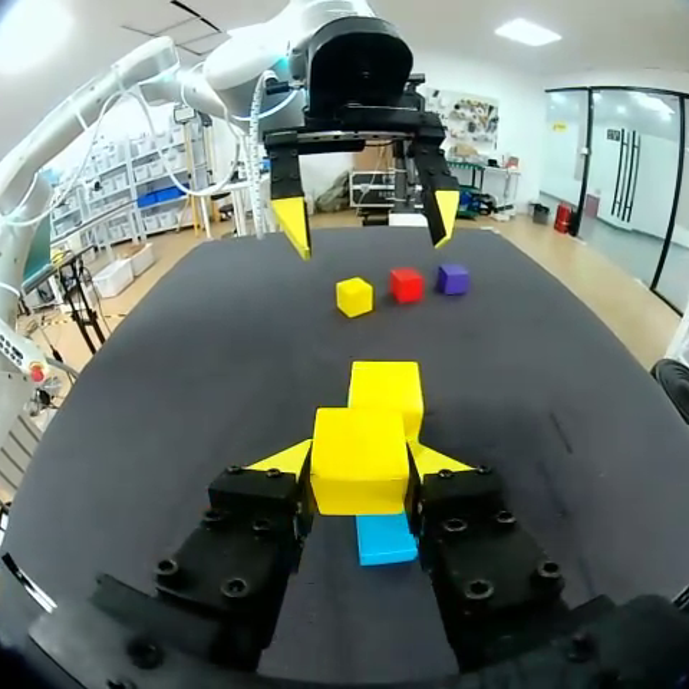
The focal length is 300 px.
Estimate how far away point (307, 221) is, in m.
0.173
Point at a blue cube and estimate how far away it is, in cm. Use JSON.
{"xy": [385, 538], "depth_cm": 12.1}
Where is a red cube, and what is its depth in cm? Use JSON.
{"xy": [405, 279], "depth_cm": 35.0}
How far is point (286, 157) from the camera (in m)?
0.175
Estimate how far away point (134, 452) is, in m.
0.174
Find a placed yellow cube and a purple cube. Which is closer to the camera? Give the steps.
Placed yellow cube: at (388, 386), depth ~ 12.9 cm
Purple cube: at (452, 276), depth ~ 36.7 cm
Compare the depths: 12.9 < 36.7
Closer: placed yellow cube
